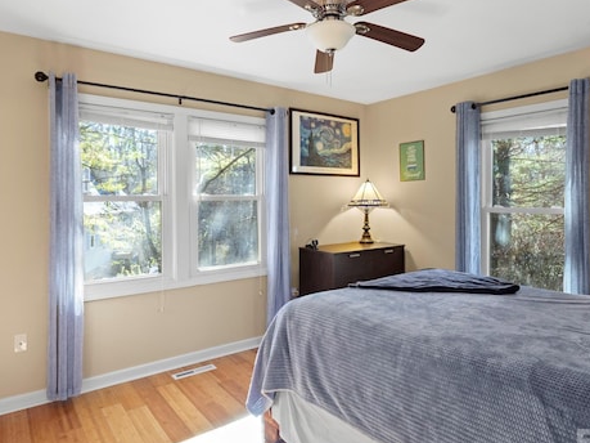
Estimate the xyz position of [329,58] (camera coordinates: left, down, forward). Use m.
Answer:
(-0.20, -0.94, 2.34)

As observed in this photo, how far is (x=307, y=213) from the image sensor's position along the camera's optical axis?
4.11 meters

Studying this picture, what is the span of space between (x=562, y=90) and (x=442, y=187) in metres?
1.22

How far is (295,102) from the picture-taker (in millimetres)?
4005

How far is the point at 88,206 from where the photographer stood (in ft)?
9.69

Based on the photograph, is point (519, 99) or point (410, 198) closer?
point (519, 99)

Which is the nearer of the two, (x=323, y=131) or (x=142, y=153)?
(x=142, y=153)

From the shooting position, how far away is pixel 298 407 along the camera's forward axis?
1.99m

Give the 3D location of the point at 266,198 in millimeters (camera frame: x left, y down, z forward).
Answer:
(261, -206, 3722)

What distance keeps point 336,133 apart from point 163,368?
2826 millimetres

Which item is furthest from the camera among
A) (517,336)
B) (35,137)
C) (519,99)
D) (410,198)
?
(410,198)

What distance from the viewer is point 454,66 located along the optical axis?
3310 millimetres

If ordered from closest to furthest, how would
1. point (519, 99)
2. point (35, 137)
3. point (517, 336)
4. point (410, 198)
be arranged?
1. point (517, 336)
2. point (35, 137)
3. point (519, 99)
4. point (410, 198)

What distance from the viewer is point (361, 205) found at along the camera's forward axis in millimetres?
4229

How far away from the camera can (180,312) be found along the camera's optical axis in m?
3.33

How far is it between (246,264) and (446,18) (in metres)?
2.49

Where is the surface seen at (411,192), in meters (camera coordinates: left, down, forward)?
(-1.21, -0.30, 4.15)

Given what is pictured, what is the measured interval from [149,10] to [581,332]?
2707 mm

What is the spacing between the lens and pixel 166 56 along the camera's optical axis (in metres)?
3.07

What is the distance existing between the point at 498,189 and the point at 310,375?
260cm

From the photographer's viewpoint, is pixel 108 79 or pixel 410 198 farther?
pixel 410 198

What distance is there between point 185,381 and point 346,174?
8.60ft

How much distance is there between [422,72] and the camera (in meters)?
3.50
